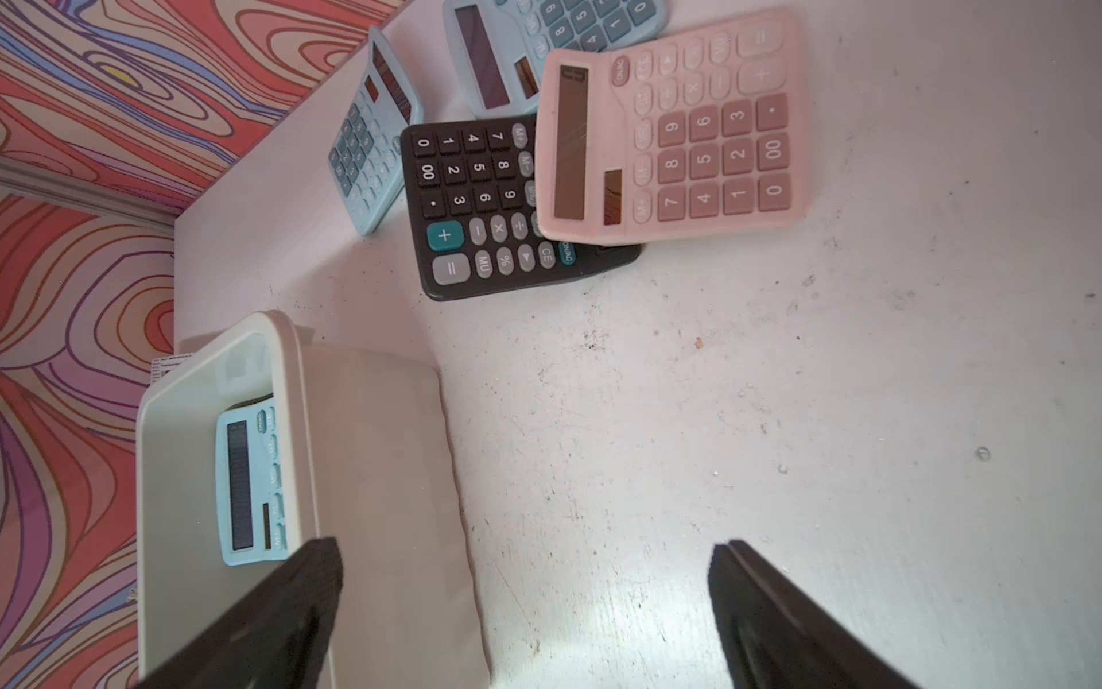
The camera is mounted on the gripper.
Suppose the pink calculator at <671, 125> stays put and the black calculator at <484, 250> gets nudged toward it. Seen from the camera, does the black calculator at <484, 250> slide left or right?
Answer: right
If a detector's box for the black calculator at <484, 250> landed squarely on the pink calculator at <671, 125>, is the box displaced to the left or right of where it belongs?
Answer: right
